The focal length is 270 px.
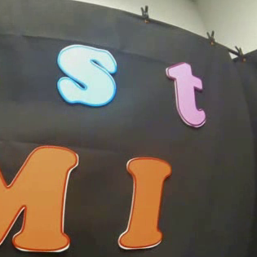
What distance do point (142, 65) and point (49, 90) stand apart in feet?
1.170

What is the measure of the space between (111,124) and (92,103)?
8.7cm

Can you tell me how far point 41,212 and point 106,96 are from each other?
421 millimetres

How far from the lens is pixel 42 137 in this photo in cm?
65.1

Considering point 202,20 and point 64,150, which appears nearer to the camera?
point 64,150

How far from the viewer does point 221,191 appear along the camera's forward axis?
0.918 meters

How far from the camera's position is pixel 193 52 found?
3.526 feet

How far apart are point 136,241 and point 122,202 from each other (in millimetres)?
147

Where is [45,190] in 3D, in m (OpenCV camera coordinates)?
(-0.207, 0.178, 0.614)

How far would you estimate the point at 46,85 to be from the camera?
0.705 m

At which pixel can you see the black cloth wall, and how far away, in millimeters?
(15, 124), 629 millimeters

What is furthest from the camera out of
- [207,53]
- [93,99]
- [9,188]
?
[207,53]

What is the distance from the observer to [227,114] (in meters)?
1.028

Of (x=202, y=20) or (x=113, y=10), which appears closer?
(x=113, y=10)

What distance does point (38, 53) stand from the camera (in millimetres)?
733

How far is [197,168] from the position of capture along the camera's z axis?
0.879 m

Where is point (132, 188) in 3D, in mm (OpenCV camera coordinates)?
(17, 193, 741)

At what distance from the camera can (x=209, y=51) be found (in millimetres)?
1140
